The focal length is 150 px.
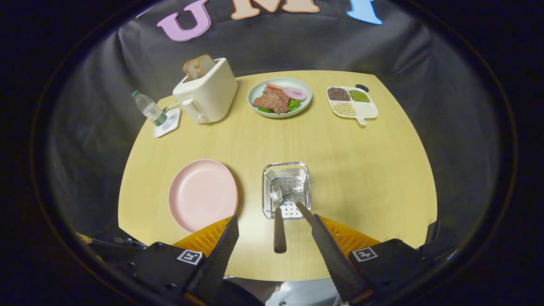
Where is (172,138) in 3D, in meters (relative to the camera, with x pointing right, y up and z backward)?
(-0.366, 0.064, -0.473)

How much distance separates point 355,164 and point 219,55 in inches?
29.87

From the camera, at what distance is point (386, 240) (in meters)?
0.220

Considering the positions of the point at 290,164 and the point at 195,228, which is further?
the point at 195,228

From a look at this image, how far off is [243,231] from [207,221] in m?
0.094

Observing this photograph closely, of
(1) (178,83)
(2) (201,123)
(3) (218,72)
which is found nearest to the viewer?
(3) (218,72)

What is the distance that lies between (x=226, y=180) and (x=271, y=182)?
125mm

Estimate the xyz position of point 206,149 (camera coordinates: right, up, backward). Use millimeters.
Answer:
(-194, 15, -422)

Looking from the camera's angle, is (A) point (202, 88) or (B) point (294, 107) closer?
(A) point (202, 88)

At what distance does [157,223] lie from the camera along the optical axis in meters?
0.311

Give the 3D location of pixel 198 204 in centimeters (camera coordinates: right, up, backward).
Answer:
(-18.7, -14.5, -33.0)

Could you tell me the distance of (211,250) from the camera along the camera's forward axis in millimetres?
74

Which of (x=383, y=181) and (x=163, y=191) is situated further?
(x=163, y=191)

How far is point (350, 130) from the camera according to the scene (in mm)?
385

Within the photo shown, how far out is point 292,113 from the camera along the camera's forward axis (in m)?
0.407

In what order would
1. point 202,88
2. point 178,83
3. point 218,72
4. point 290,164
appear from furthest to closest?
point 178,83
point 218,72
point 202,88
point 290,164

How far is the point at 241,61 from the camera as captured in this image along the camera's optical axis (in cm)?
59.2

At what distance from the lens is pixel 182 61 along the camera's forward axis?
21.00 inches

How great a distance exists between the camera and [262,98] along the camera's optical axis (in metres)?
0.449

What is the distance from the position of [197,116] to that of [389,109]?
0.653 meters

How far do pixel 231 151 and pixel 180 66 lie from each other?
2.179 feet

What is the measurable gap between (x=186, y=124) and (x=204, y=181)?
0.289 meters

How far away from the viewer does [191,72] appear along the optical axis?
1.167ft
